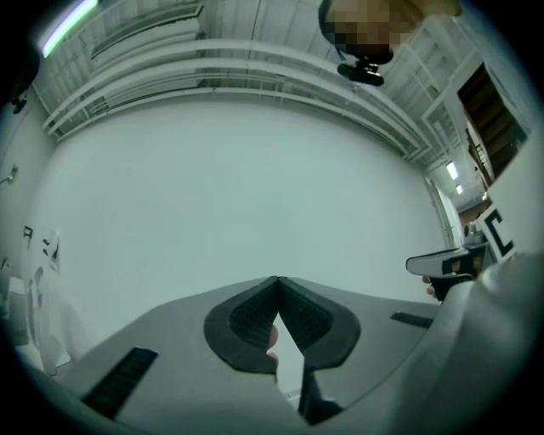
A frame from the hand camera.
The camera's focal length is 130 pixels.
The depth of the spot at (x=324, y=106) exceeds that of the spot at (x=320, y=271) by 43.3 centimetres.
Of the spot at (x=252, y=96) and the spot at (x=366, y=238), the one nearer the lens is the spot at (x=366, y=238).
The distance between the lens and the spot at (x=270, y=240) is 53.2 centimetres.
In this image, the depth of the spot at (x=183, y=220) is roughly 47.7 centimetres.
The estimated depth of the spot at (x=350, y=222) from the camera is 66.6 centimetres.
